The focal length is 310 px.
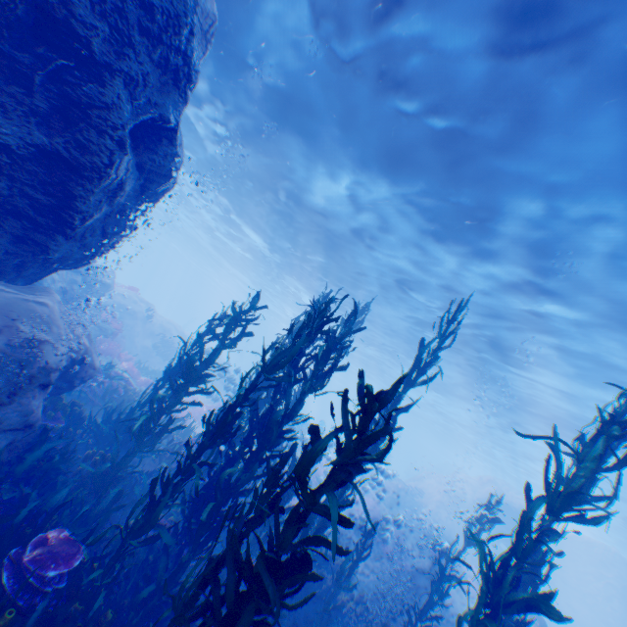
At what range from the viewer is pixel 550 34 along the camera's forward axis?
5.74 metres

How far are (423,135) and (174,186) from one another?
23.0ft

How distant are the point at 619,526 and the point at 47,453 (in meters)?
45.1

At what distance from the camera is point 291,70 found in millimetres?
9977

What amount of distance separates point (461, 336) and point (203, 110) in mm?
17867

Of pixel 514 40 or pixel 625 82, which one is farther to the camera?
pixel 514 40

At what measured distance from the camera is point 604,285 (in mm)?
9328

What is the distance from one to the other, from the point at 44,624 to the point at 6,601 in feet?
2.41

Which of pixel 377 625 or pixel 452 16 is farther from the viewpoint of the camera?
pixel 377 625

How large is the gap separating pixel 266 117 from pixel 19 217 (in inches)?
387

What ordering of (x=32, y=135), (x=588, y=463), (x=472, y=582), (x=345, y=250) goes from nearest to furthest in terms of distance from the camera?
(x=588, y=463)
(x=32, y=135)
(x=345, y=250)
(x=472, y=582)

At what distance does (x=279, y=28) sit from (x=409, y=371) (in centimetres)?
1020

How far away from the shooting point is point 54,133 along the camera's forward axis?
17.4 ft

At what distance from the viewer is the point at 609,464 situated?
4.55 metres

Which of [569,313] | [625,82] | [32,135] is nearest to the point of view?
[32,135]

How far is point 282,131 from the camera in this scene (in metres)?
12.8

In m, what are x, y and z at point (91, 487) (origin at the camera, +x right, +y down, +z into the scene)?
(-4.45, 3.49, 6.29)

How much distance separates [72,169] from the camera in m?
5.54

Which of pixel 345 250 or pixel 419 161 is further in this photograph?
pixel 345 250

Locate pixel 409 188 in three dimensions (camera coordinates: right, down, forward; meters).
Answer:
(3.38, -4.38, 10.98)

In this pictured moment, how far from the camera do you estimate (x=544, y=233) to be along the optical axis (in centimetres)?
916

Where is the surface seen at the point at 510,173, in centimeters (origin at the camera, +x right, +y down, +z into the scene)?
(524, -371, 832)

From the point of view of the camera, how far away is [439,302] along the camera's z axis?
16188 millimetres
